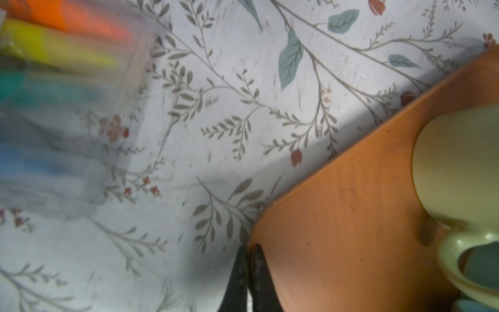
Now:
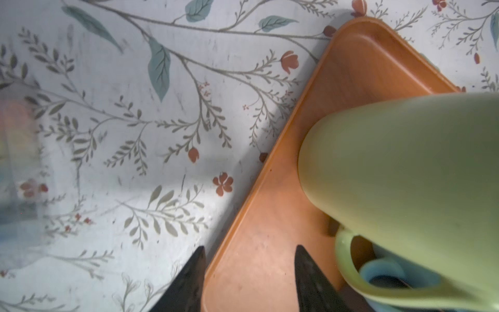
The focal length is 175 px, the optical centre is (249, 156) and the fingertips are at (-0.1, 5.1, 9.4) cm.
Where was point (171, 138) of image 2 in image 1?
[279, 131]
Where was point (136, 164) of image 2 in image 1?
[234, 145]
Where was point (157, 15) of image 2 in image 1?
[303, 14]
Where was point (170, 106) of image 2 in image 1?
[289, 99]
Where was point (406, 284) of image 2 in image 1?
out of view
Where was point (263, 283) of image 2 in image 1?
out of view
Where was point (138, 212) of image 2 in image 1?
[215, 202]
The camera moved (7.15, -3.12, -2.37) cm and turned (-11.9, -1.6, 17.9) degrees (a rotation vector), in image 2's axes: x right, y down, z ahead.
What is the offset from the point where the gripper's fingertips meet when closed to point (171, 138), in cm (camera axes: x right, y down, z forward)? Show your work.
Same point in image 1: (279, 131)
Lens distortion: small
Without the rotation = (279, 131) rotated by (11.9, 1.6, -17.9) degrees = (270, 83)
Parallax in x = 270 - 171 = 99 px
Pixels from centre = 270 - 249 = 21 px
Depth = (focal length * move right - pixels from centre * move ahead) / parallax = (175 * 7.15 - 21 * (-2.37)) / 99 = (1251.25 - (-49.77)) / 99 = 1301.02 / 99 = 13.1 cm
Right of the camera = (x - centre x) * depth / focal length = (171 - 249) * 13.1 / 175 = -5.8 cm
Down from the camera = (y - centre y) * depth / focal length = (138 - 156) * 13.1 / 175 = -1.3 cm
Offset = (right, down, depth) - fingertips = (-5.8, -1.3, 13.1) - (-0.1, 5.1, 9.4) = (-5.7, -6.4, 3.7) cm
Between the fingers? no
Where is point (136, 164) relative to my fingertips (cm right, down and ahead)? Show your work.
Same point in image 1: (234, 145)
Lens distortion: small
Without the rotation = (234, 145) rotated by (11.9, 1.6, -17.9) degrees = (230, 113)
Parallax in x = 230 - 136 = 94 px
Pixels from centre = 230 - 249 = -19 px
Depth = (focal length * move right - pixels from centre * move ahead) / parallax = (175 * 7.15 - (-19) * (-2.37)) / 94 = (1251.25 - 45.03) / 94 = 1206.22 / 94 = 12.8 cm
Right of the camera = (x - centre x) * depth / focal length = (136 - 249) * 12.8 / 175 = -8.3 cm
Down from the camera = (y - centre y) * depth / focal length = (164 - 156) * 12.8 / 175 = 0.6 cm
Offset = (right, down, depth) - fingertips = (-8.3, 0.6, 12.8) - (-0.1, 5.1, 9.4) = (-8.2, -4.5, 3.4) cm
Between the fingers? no
